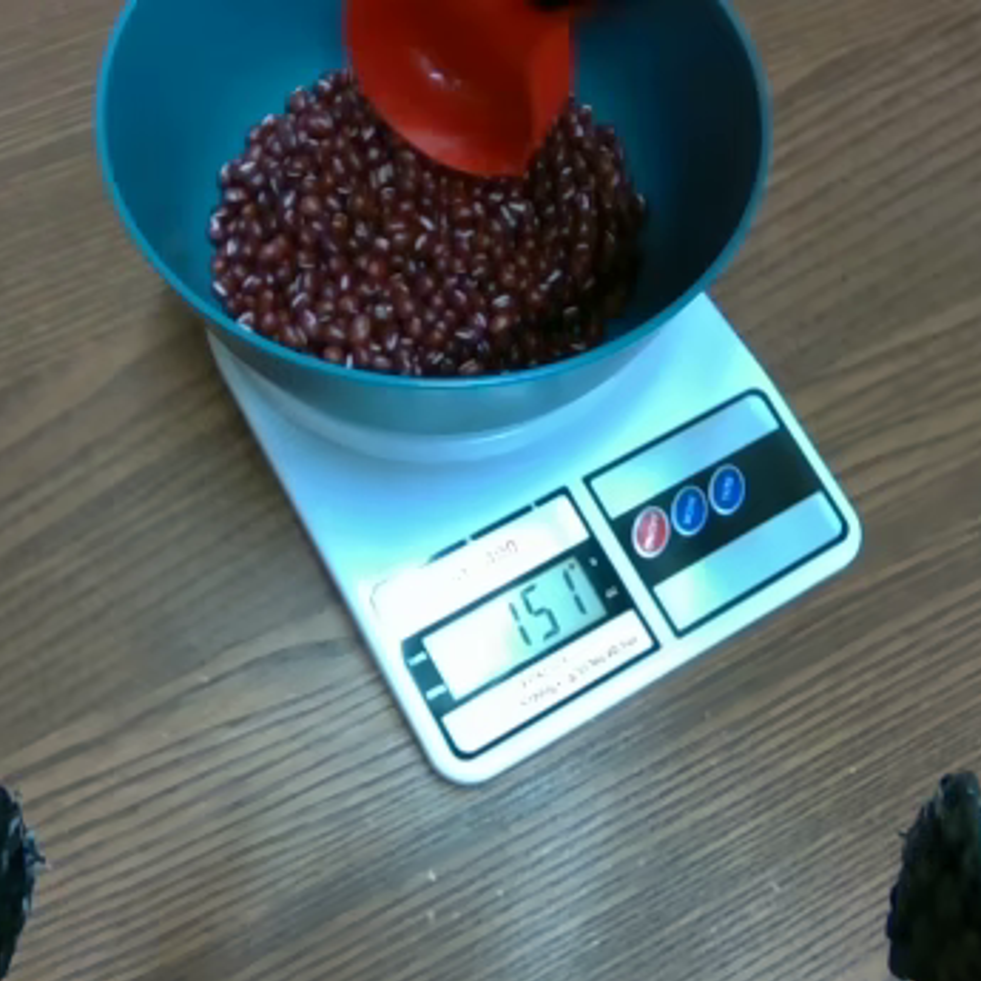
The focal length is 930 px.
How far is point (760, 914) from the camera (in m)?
0.259
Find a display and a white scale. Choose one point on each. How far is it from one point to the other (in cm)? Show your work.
Display: at (550, 607), depth ≈ 26.9 cm
White scale: at (564, 550), depth ≈ 27.4 cm
Offset in the image plane ≈ 1.7 cm
Depth offset = 27.4 - 26.9 = 0.5 cm
Distance = sqrt(offset in the image plane^2 + depth offset^2) = sqrt(1.7^2 + 0.5^2) = 1.8 cm
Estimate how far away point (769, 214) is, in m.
0.347
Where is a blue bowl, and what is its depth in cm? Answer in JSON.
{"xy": [208, 61], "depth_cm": 26.0}
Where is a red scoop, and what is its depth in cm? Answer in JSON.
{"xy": [462, 61], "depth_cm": 25.0}
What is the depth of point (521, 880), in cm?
25.9
